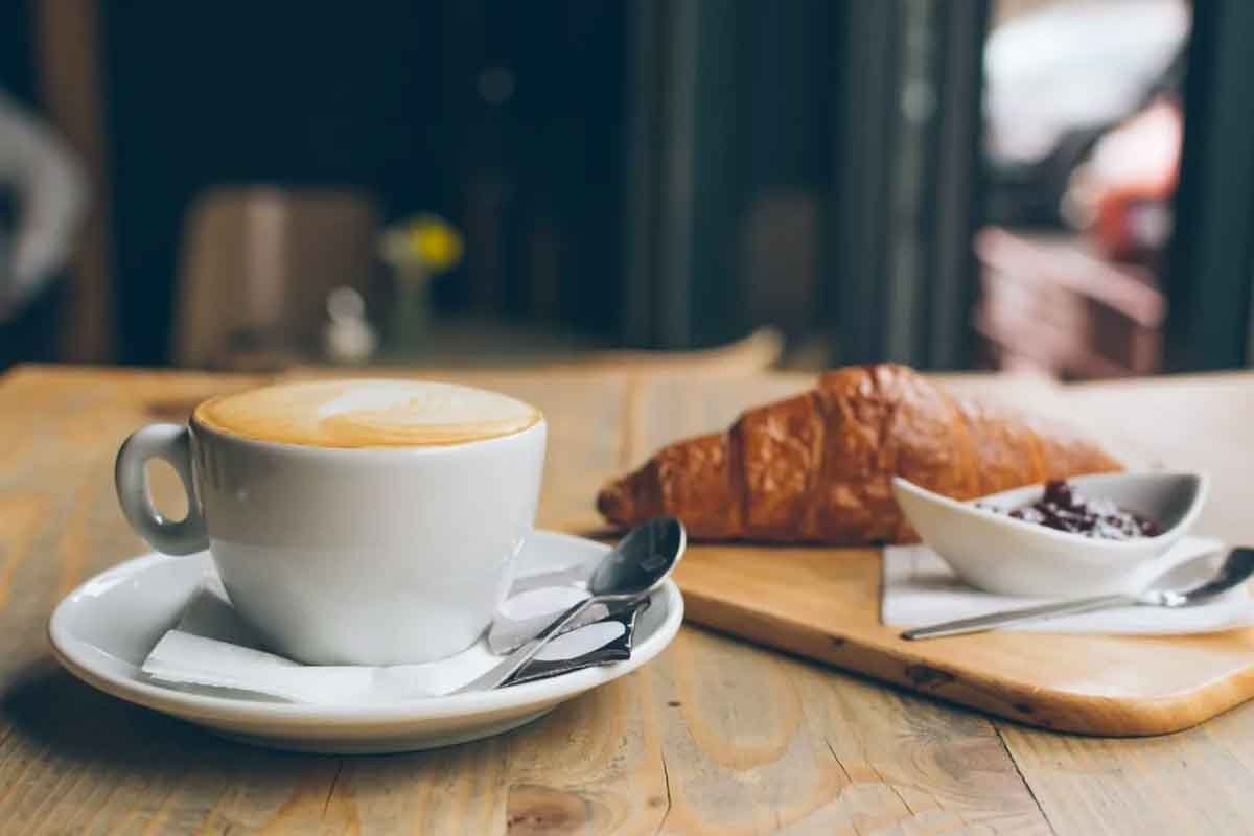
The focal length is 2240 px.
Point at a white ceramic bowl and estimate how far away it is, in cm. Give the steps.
Position in the image: (1048, 548)
Edge pixels: (923, 540), (1191, 523)
Size in the image = √((1191 − 923)² + (540 − 523)²) = 269 px
Physical size ≈ 7.6 cm
Distance from the camera = focal length × physical size / size in the image = 2240 × 7.6 / 269 = 63.3 cm
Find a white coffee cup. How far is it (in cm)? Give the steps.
Position in the image: (345, 534)
Edge pixels: (123, 508), (514, 557)
Size in the image = √((514 − 123)² + (557 − 508)²) = 394 px
Physical size ≈ 9.6 cm
Distance from the camera = focal length × physical size / size in the image = 2240 × 9.6 / 394 = 54.6 cm
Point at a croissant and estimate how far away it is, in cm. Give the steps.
Position in the image: (845, 463)
Edge pixels: (597, 496), (1093, 444)
Size in the image = √((1093 − 597)² + (496 − 444)²) = 499 px
Physical size ≈ 15.8 cm
Distance from the camera = focal length × physical size / size in the image = 2240 × 15.8 / 499 = 70.9 cm
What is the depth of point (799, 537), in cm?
70.6
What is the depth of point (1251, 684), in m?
0.58
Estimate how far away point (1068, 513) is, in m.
0.66
